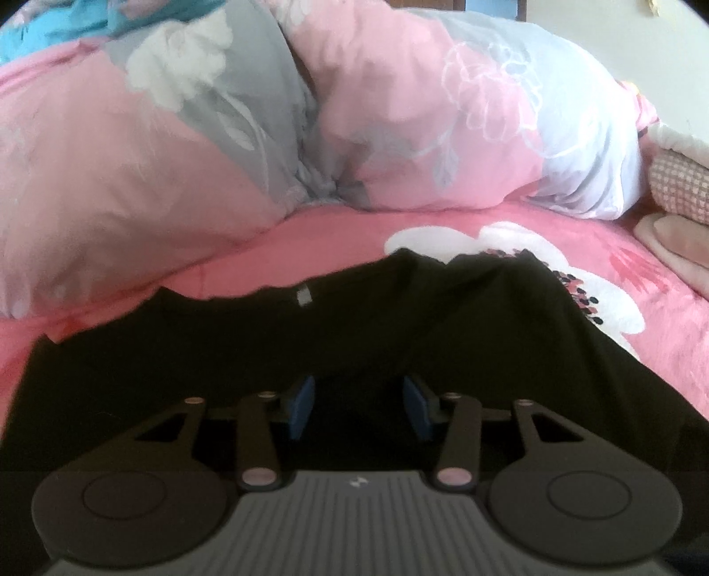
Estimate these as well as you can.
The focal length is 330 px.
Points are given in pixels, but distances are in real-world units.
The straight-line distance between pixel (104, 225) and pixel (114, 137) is 6.6 centimeters.
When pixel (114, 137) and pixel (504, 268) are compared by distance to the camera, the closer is pixel (114, 137).
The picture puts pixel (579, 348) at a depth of 18.4 centimeters.
